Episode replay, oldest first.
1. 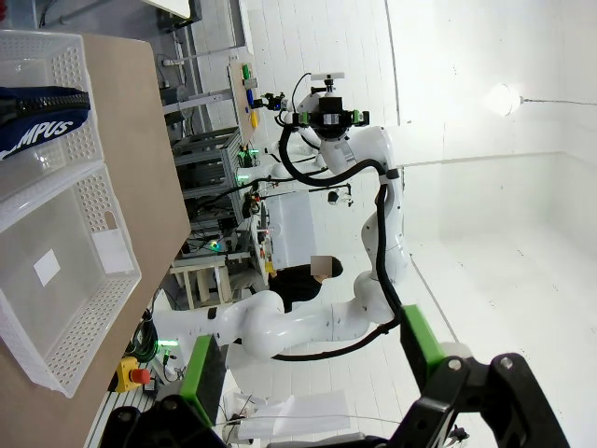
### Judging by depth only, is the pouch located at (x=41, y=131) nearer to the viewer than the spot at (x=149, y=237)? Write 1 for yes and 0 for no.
1

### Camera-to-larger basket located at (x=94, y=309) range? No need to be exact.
0.5 metres.

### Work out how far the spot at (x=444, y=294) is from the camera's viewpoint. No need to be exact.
3.7 metres.

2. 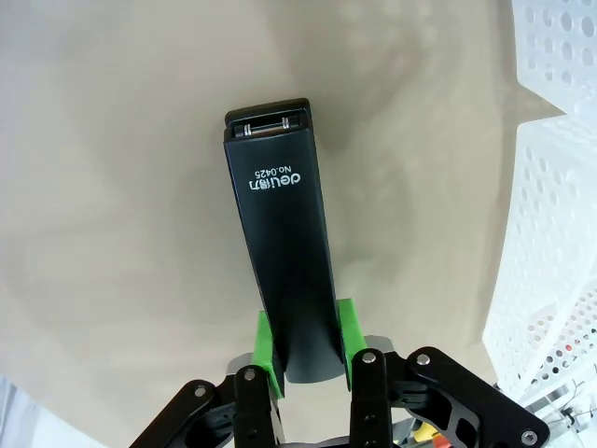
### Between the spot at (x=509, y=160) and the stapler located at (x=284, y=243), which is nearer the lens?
The stapler located at (x=284, y=243).

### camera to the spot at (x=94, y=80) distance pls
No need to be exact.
0.1 metres.

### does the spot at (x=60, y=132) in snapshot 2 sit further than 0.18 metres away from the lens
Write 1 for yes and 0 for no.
0

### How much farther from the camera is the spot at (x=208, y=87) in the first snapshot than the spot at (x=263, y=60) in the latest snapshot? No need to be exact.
3.8 metres.

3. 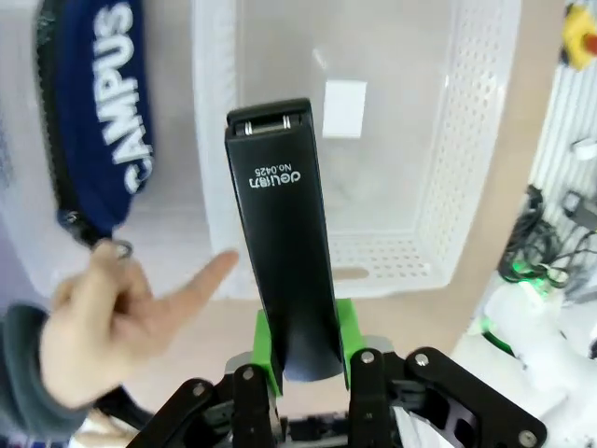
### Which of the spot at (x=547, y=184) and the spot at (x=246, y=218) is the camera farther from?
The spot at (x=547, y=184).

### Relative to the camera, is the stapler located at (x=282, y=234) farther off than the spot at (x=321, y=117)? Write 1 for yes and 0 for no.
0

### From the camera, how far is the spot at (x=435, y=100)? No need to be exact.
0.3 metres.

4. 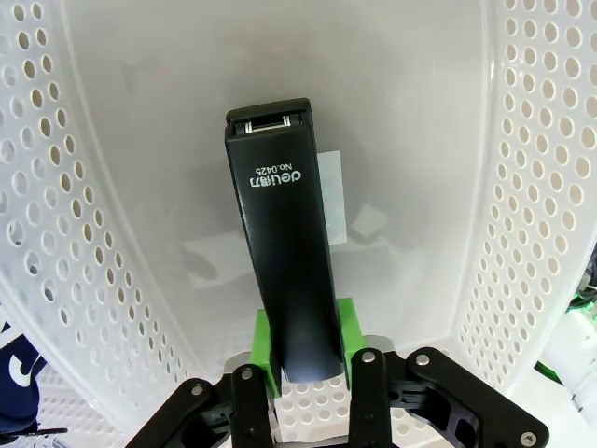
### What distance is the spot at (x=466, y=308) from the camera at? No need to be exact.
0.2 metres.

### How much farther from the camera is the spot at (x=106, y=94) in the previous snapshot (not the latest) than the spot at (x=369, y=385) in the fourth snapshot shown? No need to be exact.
0.1 metres.

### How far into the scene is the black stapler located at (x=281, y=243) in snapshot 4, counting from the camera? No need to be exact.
0.1 metres.

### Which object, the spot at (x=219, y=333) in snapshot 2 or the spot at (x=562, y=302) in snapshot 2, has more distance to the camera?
The spot at (x=219, y=333) in snapshot 2.

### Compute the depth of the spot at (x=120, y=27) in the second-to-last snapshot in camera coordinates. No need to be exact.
0.2 metres.

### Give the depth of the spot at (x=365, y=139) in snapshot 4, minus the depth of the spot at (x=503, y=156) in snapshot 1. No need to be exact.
-3.8 metres.

